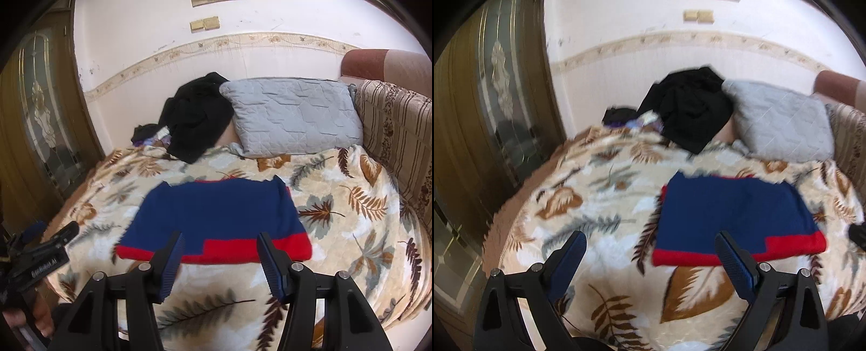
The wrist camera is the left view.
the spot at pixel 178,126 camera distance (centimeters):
68.9
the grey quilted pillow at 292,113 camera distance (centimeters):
52.4
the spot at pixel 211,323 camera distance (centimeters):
20.0
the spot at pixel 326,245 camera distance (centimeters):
27.0
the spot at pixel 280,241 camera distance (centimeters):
28.1
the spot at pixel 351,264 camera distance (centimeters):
21.5
